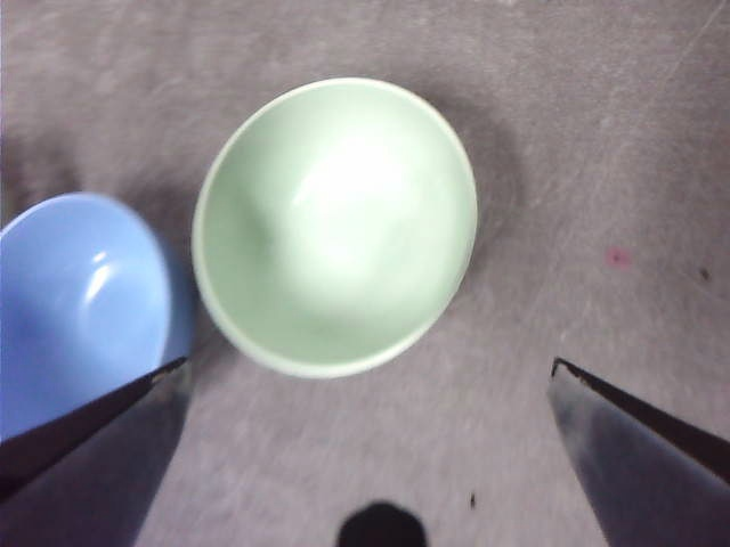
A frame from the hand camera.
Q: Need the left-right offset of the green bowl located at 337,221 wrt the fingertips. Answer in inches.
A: Looks like 0.8 in to the left.
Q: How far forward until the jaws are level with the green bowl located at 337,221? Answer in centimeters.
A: 16.5 cm or so.
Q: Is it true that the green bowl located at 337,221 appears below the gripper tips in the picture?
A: No.
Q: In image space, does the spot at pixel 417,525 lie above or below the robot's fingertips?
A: In the picture, the spot at pixel 417,525 is below the robot's fingertips.
